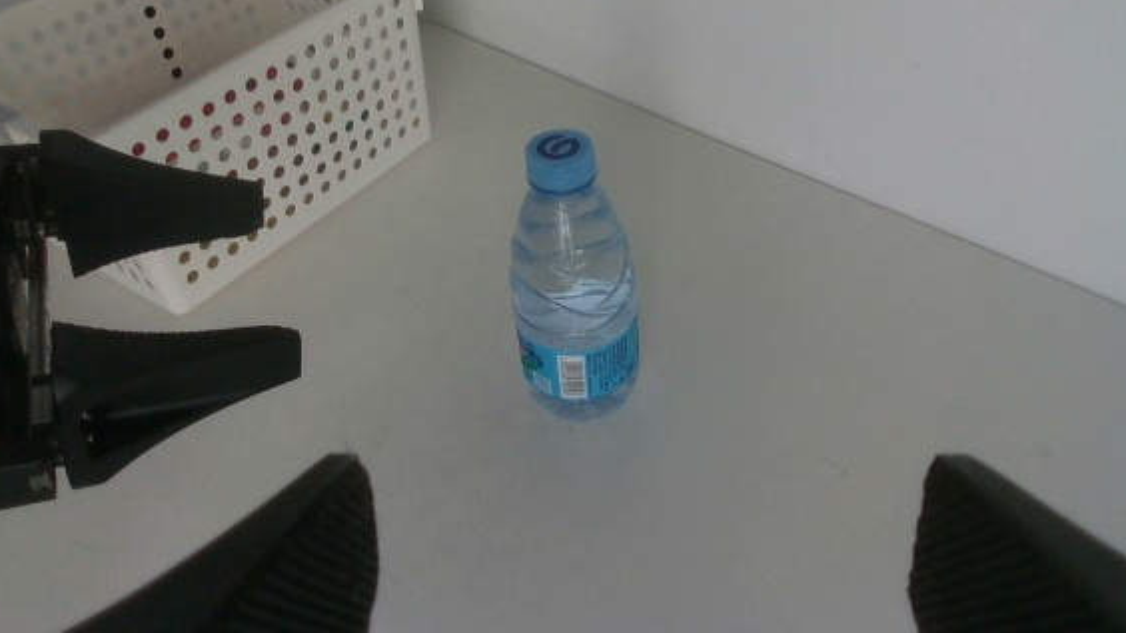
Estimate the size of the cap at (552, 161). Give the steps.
Physical span: about 3.0 cm
Endpoints: (528, 161), (593, 161)
Span in pixels = 593 - 528 = 65 px
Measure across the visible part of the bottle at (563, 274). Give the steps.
Physical span: about 6.0 cm
Endpoints: (510, 280), (631, 268)
Span in pixels = sqrt((631 - 510)^2 + (280 - 268)^2) = 122 px
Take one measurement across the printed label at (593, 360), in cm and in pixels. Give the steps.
Physical span: about 6.1 cm
Endpoints: (524, 367), (638, 357)
Span in pixels = sqrt((638 - 524)^2 + (367 - 357)^2) = 114 px
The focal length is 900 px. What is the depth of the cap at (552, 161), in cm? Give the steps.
Distance = focal length * physical span / span in pixels = 900 * 3.0 / 65 = 41.5 cm
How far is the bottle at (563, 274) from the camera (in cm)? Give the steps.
Distance = focal length * physical span / span in pixels = 900 * 6.0 / 122 = 44.3 cm
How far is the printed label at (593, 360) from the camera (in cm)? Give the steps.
Distance = focal length * physical span / span in pixels = 900 * 6.1 / 114 = 48.2 cm
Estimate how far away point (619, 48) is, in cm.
68.0
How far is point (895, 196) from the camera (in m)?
0.600
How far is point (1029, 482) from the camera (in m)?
0.453
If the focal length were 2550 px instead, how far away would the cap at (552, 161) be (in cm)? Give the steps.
Distance = focal length * physical span / span in pixels = 2550 * 3.0 / 65 = 117.7 cm
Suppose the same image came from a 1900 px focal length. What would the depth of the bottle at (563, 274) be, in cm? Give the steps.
Distance = focal length * physical span / span in pixels = 1900 * 6.0 / 122 = 93.4 cm
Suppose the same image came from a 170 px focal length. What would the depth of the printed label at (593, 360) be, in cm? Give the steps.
Distance = focal length * physical span / span in pixels = 170 * 6.1 / 114 = 9.1 cm
